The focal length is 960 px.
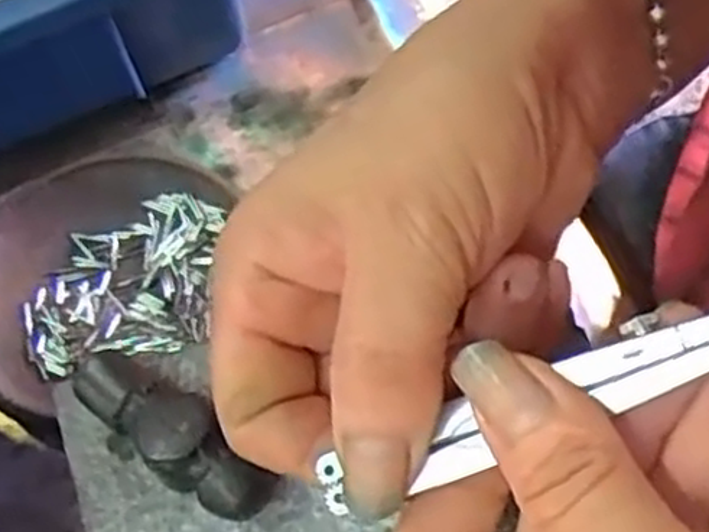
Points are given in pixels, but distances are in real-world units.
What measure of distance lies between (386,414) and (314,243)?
4.3 centimetres

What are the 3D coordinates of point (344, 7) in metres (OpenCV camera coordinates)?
(-0.004, -0.116, 0.438)

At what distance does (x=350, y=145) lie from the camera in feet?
0.666

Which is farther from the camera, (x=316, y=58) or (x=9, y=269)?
(x=316, y=58)

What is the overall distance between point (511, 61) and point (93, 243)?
22.5 centimetres

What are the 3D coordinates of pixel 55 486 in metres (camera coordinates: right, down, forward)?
(-0.103, 0.076, 0.332)

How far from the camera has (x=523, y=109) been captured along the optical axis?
200 mm

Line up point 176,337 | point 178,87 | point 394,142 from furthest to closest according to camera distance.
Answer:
point 178,87
point 176,337
point 394,142

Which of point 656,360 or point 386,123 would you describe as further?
point 386,123

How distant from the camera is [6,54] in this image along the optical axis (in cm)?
35.8

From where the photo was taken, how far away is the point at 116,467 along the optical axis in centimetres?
27.2

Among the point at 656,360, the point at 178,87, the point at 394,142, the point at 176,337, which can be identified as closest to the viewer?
the point at 656,360

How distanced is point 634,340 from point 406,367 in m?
0.043

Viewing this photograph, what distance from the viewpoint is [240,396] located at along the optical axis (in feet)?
0.688

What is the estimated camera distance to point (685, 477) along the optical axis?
0.592 ft

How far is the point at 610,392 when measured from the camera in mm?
179

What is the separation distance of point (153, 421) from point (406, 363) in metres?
0.101

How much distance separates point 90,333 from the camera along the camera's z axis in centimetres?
35.5

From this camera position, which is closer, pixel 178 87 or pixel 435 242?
pixel 435 242

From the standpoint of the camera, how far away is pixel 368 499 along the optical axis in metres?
0.186

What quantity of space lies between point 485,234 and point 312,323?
0.150 ft

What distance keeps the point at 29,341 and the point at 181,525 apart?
12.8 centimetres

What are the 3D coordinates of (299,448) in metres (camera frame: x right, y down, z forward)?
(-0.012, 0.040, 0.207)
